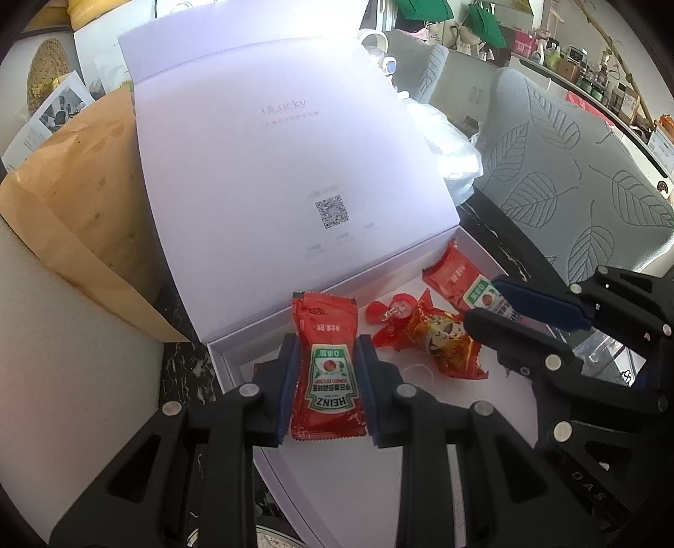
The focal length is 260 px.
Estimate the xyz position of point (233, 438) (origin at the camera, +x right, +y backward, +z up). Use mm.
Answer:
(-25, -55, -45)

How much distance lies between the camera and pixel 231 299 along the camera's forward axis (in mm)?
152

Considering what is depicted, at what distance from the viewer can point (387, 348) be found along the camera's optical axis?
198 millimetres

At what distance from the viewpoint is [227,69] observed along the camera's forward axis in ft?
0.501

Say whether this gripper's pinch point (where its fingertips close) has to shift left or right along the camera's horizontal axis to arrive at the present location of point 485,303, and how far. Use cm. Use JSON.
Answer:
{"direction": "right", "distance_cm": 7.8}

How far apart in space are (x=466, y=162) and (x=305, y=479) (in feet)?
1.014

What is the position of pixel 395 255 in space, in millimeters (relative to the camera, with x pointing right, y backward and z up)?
(50, -187, 12)

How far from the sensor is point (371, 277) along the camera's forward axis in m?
0.190

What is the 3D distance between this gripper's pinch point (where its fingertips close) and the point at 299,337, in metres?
0.016

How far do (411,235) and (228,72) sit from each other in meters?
0.201

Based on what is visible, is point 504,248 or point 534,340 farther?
point 504,248

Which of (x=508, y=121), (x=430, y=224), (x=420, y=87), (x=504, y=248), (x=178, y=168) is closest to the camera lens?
(x=178, y=168)

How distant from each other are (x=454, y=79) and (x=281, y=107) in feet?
1.640

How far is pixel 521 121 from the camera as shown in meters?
0.308

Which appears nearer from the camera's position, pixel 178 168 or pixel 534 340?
pixel 534 340

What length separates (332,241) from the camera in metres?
0.171

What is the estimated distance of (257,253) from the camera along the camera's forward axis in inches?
6.18

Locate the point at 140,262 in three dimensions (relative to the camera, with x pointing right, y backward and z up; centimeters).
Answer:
(-16.6, -18.6, 0.8)

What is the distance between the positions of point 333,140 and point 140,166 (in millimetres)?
153

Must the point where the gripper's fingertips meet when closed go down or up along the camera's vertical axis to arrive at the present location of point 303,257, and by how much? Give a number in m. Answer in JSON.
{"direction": "up", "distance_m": 0.043}

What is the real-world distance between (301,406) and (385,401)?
0.154 feet

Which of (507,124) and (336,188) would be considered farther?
(507,124)

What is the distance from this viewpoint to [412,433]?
0.196 ft

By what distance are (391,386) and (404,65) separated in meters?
0.584

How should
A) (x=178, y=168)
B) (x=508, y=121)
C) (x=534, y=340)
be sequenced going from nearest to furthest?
(x=534, y=340) < (x=178, y=168) < (x=508, y=121)

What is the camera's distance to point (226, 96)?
15.3 centimetres

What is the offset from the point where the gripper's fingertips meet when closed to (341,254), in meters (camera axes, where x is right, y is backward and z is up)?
(0.009, -0.042, 0.046)
